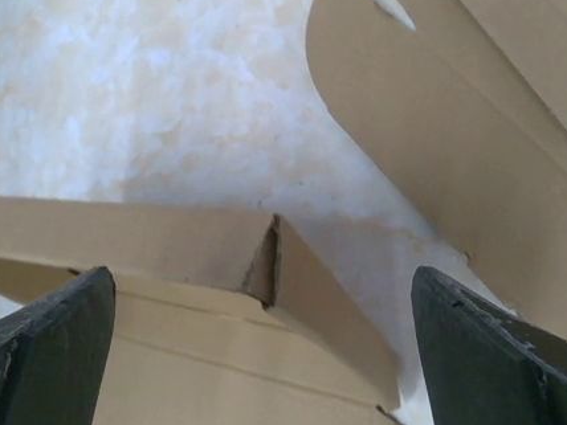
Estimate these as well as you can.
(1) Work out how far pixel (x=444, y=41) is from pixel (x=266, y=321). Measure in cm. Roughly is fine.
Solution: It comes to 17 centimeters.
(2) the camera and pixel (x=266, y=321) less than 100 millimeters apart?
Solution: no
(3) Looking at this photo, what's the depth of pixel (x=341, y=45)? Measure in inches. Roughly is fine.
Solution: I'd estimate 12 inches.
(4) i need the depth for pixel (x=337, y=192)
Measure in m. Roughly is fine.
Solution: The depth is 0.30 meters.
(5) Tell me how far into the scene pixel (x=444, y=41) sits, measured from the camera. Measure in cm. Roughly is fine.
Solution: Maybe 28 centimeters.
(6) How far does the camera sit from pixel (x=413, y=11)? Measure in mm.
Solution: Pixel (x=413, y=11) sits about 289 millimeters away.
